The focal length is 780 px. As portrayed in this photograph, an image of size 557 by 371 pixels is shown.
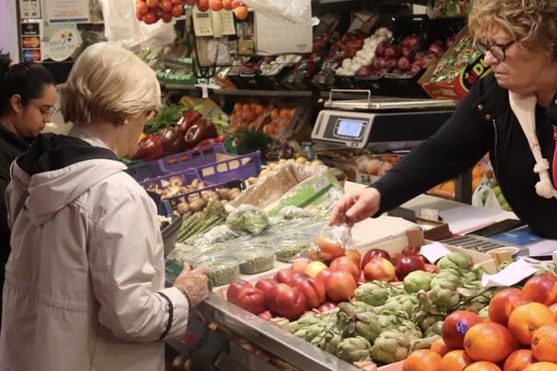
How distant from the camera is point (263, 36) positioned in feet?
19.1

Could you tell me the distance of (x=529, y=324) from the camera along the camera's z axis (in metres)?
1.71

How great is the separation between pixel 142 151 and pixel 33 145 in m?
2.62

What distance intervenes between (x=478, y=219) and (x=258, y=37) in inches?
117

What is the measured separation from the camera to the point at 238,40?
6845 millimetres

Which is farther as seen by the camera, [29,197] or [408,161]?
[408,161]

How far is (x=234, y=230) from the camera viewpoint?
325 cm

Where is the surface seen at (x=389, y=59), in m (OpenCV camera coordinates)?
(0.79, -0.89, 5.55)

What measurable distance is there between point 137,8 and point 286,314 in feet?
12.5

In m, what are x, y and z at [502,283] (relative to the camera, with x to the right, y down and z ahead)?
(0.57, 0.25, 1.99)

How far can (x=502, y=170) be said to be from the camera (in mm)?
2986

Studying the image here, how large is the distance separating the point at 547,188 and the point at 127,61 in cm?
153

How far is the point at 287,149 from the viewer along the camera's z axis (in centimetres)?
527

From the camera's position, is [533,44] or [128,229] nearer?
[128,229]

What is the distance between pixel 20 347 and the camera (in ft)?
7.75

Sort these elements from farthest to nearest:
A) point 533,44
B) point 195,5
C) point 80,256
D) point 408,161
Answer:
point 195,5 > point 408,161 > point 533,44 > point 80,256

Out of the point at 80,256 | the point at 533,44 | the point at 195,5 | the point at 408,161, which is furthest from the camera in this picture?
the point at 195,5

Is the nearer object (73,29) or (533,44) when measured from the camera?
(533,44)

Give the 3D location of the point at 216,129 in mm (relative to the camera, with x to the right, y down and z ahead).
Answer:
(-442, -400, 5560)

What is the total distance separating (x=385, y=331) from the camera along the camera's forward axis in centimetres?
202

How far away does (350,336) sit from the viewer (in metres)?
2.04

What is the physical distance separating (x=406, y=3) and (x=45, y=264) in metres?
4.39

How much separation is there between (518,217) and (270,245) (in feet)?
3.41
